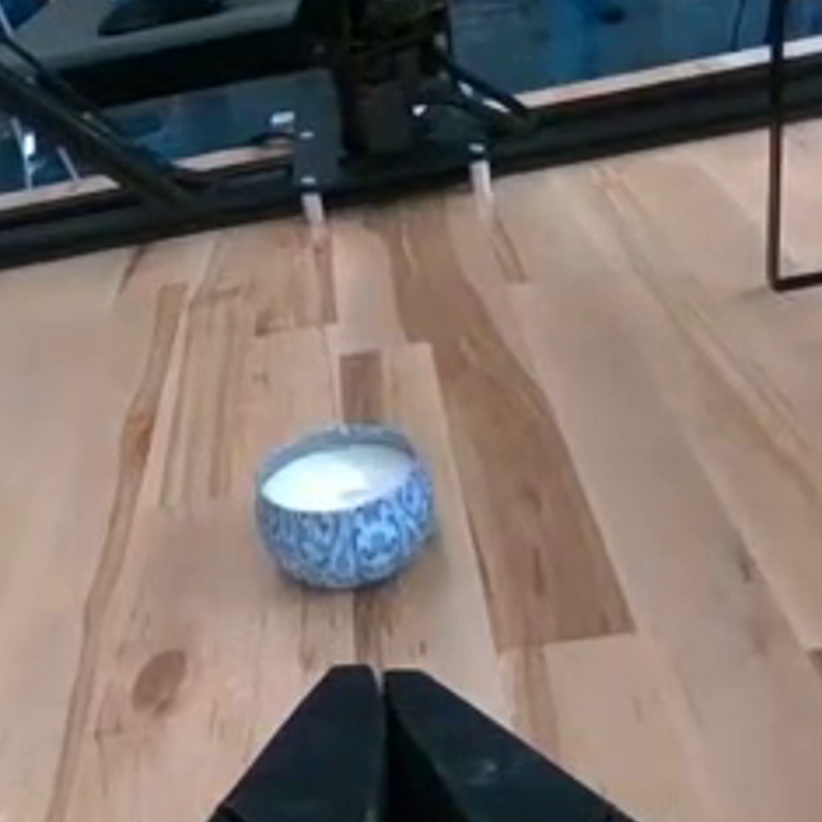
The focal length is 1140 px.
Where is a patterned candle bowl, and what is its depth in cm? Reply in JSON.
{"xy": [348, 498], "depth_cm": 40.0}
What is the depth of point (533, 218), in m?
0.659
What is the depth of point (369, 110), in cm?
71.3
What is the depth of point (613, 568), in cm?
38.1
